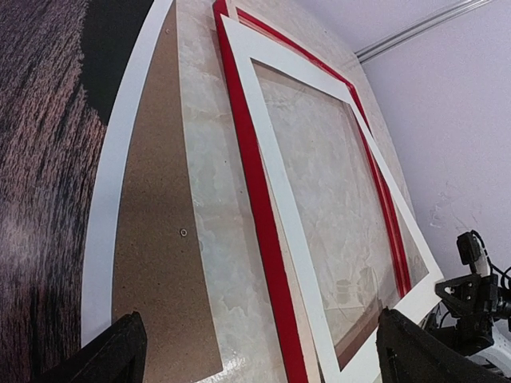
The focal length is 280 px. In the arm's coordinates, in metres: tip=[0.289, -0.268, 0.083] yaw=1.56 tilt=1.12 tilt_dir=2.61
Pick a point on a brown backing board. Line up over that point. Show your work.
Brown backing board: at (158, 273)
Going straight down, the gripper lands at: (169, 324)
Offset right in the image ≈ -0.008 m
Offset up in the image ≈ 0.028 m
Image right, in the arm's axes = (cos(yaw), sin(yaw)) = (cos(1.56), sin(1.56)) = (0.011, 1.000)
Image up, in the arm's axes = (-sin(yaw), cos(yaw)) = (-1.000, 0.011)
Move = offset right × image right + offset up × image up = -0.008 × (0.011, 1.000) + 0.028 × (-1.000, 0.011) = (-0.028, -0.008) m
New position = tip + move = (0.289, -0.268) + (-0.028, -0.008) = (0.261, -0.276) m
Length of the move = √((-0.028)² + (-0.008)²) = 0.029 m
Lined up before moving (within 0.02 m)? 0.029 ≥ 0.02, so no
